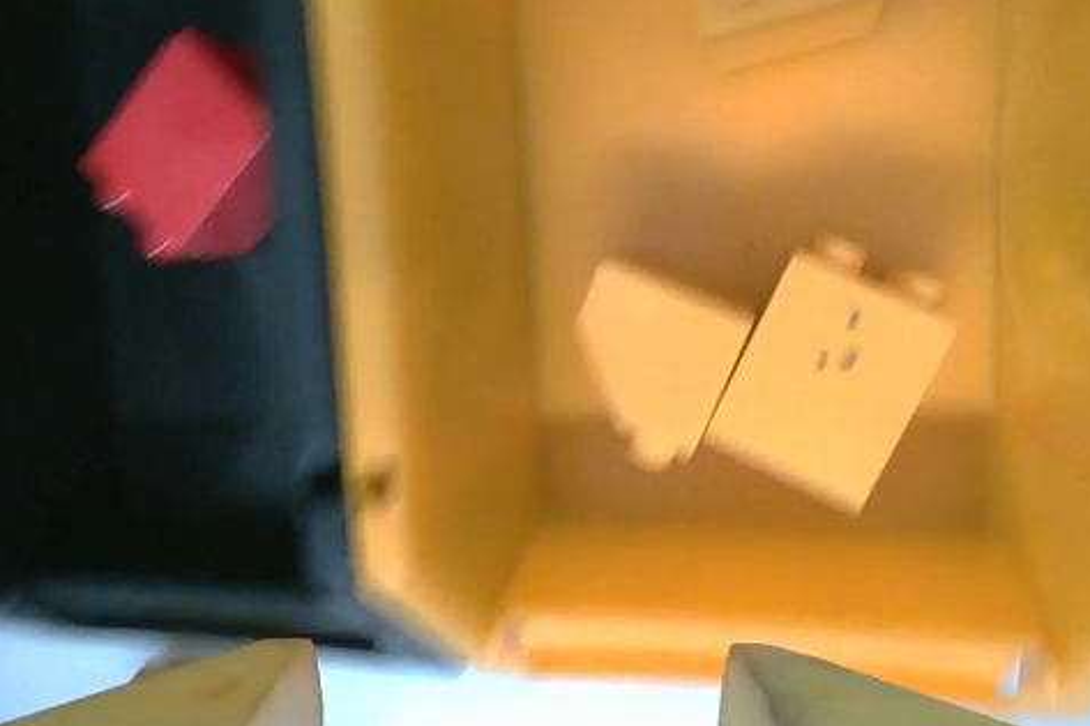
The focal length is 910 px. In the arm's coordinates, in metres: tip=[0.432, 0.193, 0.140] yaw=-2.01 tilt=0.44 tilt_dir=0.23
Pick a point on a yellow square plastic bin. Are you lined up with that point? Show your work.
Yellow square plastic bin: at (422, 386)
Going straight down, the gripper lands at: (667, 448)
Offset right in the image ≈ -0.033 m
Offset up in the image ≈ 0.022 m
Image right, in the arm's axes = (cos(yaw), sin(yaw)) = (cos(-2.01), sin(-2.01)) = (-0.425, -0.905)
Image up, in the arm's axes = (-sin(yaw), cos(yaw)) = (0.905, -0.425)
Move = offset right · image right + offset up · image up = -0.033 · (-0.425, -0.905) + 0.022 · (0.905, -0.425) = (0.034, 0.021) m
New position = tip + move = (0.432, 0.193) + (0.034, 0.021) = (0.466, 0.214) m
Length of the move = √(0.034² + 0.021²) = 0.040 m
Lined up (within 0.02 m)? 0.040 ≥ 0.02, so no
